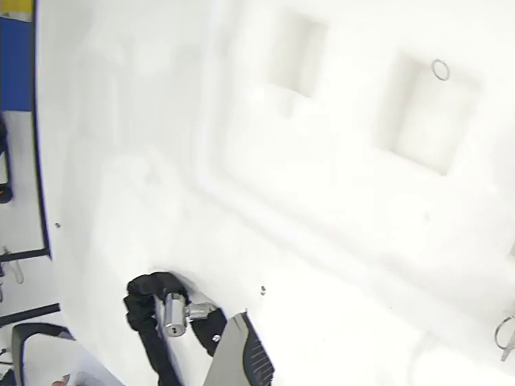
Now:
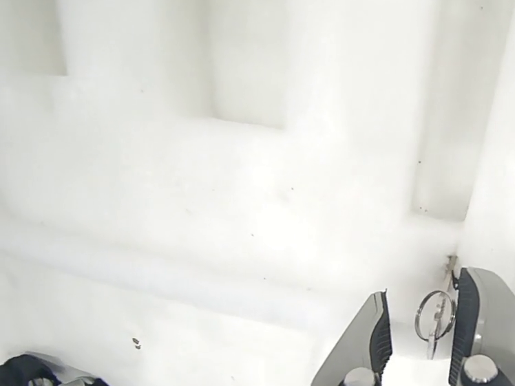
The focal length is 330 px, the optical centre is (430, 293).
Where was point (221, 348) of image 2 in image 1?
[325, 313]
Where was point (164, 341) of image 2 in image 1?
[285, 295]
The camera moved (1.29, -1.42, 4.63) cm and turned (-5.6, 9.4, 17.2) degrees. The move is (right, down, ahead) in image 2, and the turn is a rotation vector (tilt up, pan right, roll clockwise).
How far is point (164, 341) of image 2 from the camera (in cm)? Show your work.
Same point in image 1: (285, 295)
Lens distortion: too large to triangulate
Estimated depth: about 22.8 cm
